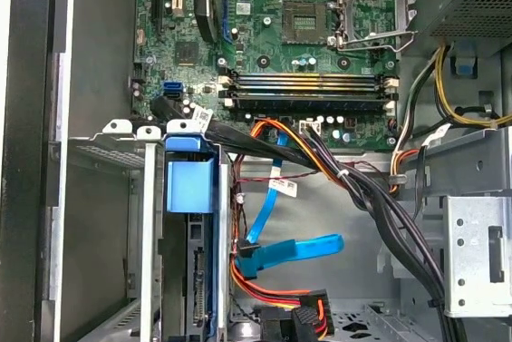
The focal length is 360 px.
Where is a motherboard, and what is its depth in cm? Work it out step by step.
Position in the image: (244, 41)
Opposite edges: (135, 48), (396, 58)
Size in pixels = sqrt((396 - 135)^2 + (58 - 48)^2) = 261 px
Actual size: about 24.2 cm
Depth = focal length * actual size / size in pixels = 360 * 24.2 / 261 = 33.4 cm
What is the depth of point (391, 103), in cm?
31.1
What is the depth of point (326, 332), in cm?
18.3
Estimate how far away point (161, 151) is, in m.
0.195
